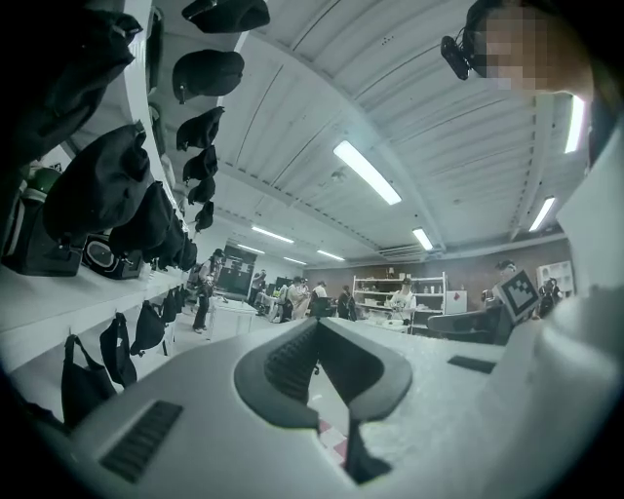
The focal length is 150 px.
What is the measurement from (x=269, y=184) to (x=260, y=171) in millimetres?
336

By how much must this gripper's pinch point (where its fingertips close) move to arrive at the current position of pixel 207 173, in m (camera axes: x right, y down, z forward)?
(-0.540, -0.422, 0.490)

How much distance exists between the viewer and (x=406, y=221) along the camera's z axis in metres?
2.85

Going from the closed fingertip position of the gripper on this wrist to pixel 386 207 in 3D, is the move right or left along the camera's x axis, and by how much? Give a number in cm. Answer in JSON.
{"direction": "right", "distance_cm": 137.4}

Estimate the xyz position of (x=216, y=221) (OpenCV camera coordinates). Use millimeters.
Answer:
(-2963, -786, 4024)

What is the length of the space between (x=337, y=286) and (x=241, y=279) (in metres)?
3.29

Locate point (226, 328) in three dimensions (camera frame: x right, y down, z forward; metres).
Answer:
(-1.810, 1.717, 2.586)

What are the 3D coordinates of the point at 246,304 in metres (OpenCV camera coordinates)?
(-1.117, 0.960, 2.236)

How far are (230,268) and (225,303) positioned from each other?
292.3cm

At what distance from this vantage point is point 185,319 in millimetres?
2289

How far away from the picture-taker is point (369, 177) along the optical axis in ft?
5.09

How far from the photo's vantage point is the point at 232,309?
1.74 meters

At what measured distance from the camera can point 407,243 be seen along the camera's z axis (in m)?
3.83

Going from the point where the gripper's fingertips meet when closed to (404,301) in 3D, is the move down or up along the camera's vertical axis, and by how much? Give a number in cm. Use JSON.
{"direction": "down", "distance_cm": 95.1}

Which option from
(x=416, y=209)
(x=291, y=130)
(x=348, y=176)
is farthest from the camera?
(x=416, y=209)

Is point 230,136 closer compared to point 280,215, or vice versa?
point 230,136

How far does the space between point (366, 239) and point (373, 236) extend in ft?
0.92

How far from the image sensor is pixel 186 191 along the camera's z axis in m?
0.78

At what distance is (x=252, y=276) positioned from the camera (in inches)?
186.86

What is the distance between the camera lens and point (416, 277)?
370.5 centimetres

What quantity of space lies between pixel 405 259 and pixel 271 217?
4.16 metres

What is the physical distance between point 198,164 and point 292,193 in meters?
2.24

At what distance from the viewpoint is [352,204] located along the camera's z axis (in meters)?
2.69

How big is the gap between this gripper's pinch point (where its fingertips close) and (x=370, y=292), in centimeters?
489.8

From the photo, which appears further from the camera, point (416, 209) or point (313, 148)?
point (416, 209)

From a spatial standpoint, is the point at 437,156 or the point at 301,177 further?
the point at 301,177

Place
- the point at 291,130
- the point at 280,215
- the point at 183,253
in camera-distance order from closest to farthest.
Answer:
the point at 183,253
the point at 291,130
the point at 280,215
